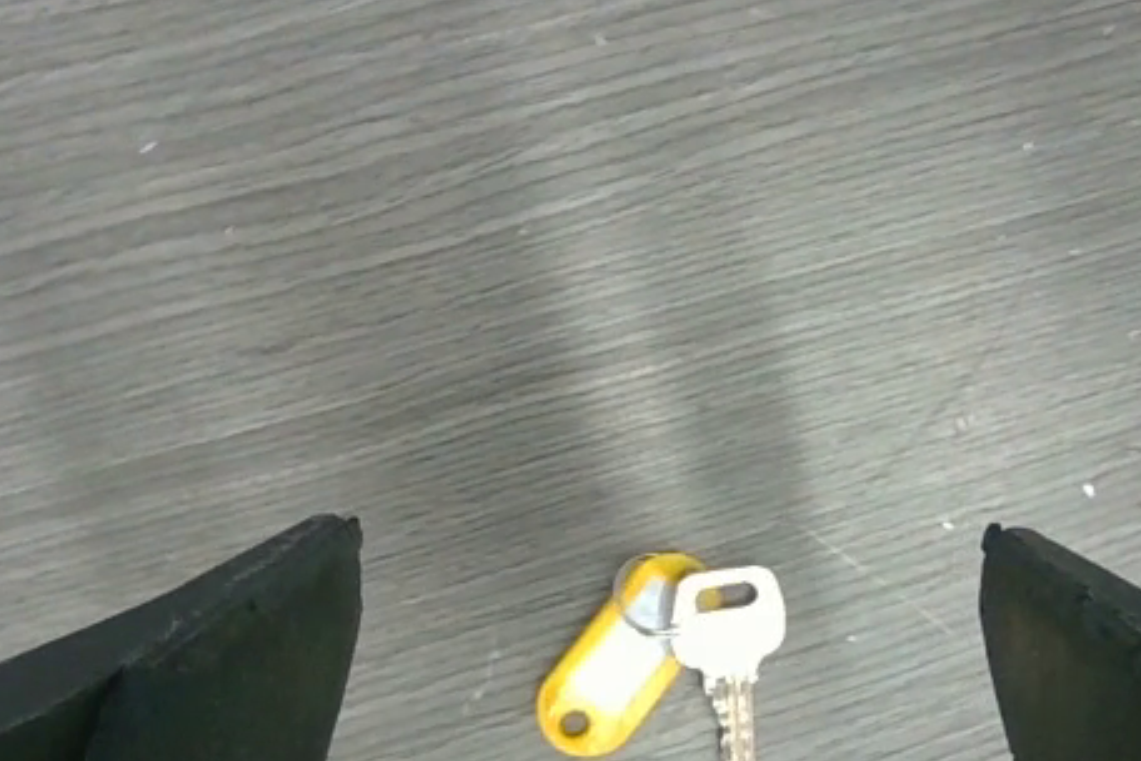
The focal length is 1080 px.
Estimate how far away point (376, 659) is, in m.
0.223
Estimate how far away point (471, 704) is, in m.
0.226
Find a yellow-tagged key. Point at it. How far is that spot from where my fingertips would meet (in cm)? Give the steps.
Where the fingertips would meet: at (667, 542), depth ≈ 14.9 cm
Yellow-tagged key: at (601, 692), depth ≈ 22.5 cm
Ahead = object depth - fingertip depth = 22.5 - 14.9 = 7.6 cm
Right of the fingertips ≈ -1.5 cm
Down from the fingertips ≈ 4.0 cm
Total distance = √(ahead² + right² + down²) = √(7.6² + (-1.5)² + 4.0²) = 8.7 cm
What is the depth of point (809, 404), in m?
0.234
